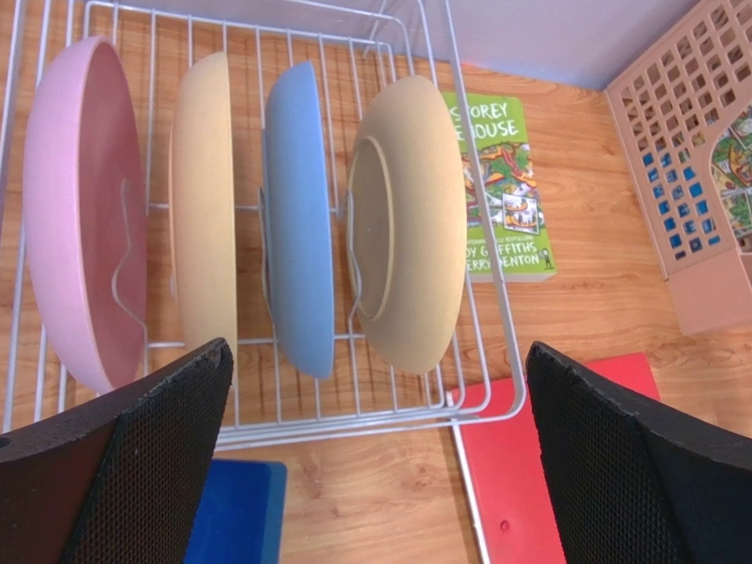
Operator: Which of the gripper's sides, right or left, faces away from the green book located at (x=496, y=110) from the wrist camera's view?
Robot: left
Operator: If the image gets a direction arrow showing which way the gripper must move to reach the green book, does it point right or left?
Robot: right
